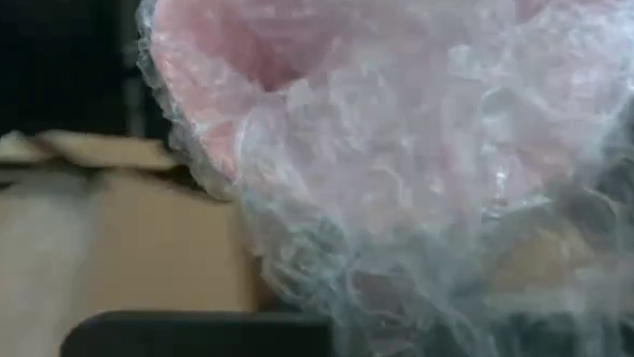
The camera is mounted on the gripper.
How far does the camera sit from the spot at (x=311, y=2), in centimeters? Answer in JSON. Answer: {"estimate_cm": 15.7}
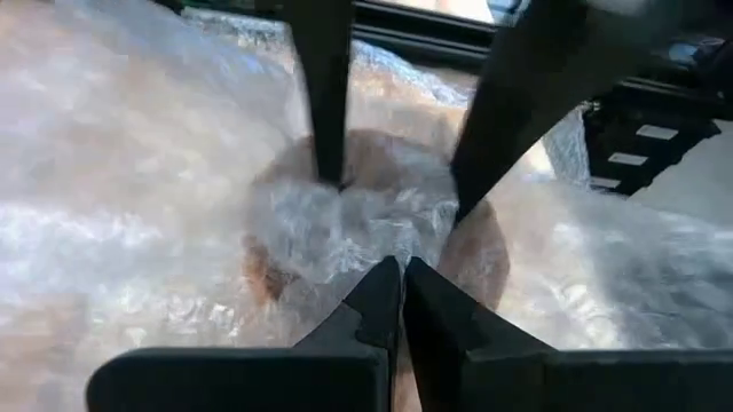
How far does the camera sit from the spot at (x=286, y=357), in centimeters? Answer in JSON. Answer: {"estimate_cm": 3.4}
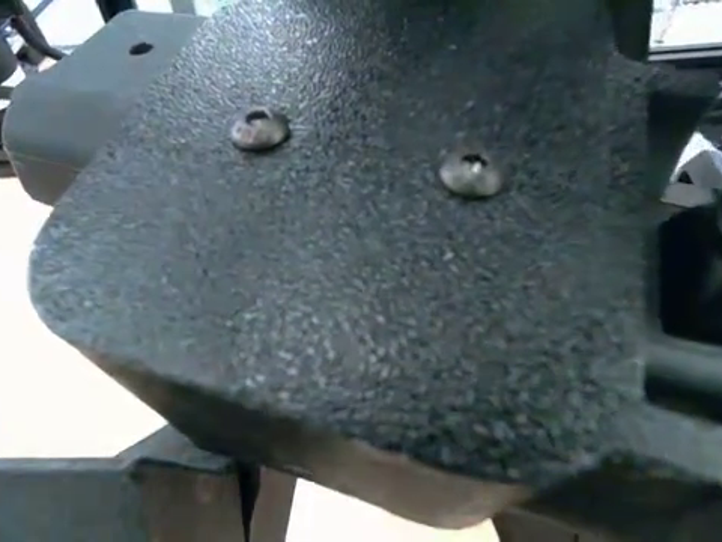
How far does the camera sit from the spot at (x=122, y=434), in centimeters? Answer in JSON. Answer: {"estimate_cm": 20.2}
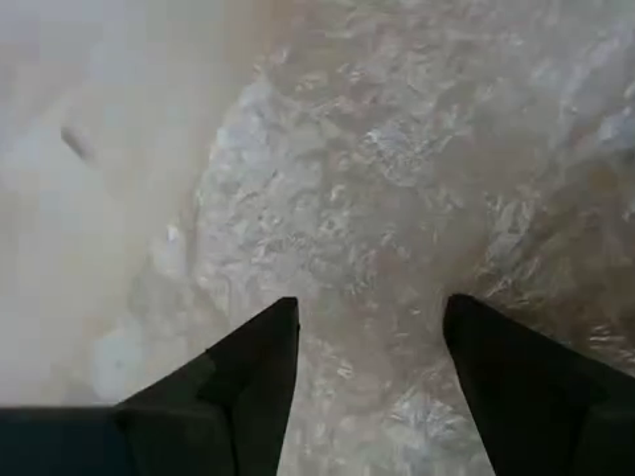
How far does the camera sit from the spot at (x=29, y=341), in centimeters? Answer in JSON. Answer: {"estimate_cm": 18.7}
